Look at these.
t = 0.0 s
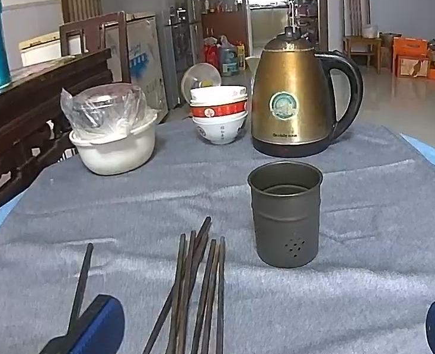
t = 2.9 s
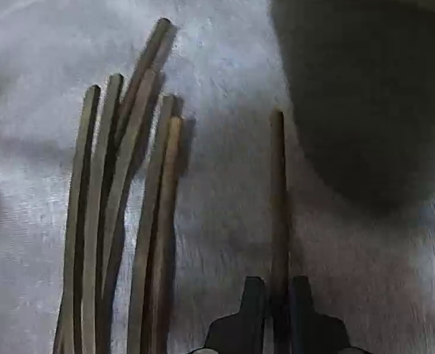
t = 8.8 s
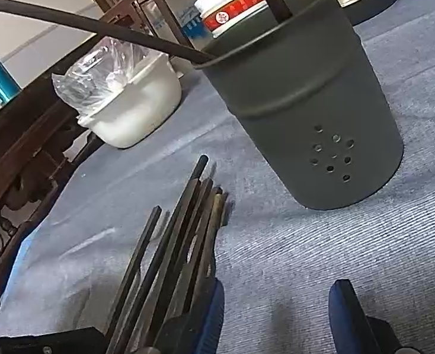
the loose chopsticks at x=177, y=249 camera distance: 0.235 m.
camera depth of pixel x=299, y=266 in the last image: 0.174 m.
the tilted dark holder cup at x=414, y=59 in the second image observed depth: 0.049 m.
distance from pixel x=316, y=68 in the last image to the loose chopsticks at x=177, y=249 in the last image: 0.146 m.
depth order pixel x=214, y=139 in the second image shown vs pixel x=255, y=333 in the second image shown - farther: Pixel x=214, y=139 in the second image shown.
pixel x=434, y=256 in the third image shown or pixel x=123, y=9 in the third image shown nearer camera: Pixel x=434, y=256 in the third image shown.
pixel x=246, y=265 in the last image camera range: 0.198 m.
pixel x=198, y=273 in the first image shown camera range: 0.417 m.
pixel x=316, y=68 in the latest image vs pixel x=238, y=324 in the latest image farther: Pixel x=238, y=324 in the latest image.
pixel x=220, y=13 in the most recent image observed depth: 0.484 m.
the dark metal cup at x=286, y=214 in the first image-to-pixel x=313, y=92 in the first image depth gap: 0.256 m.
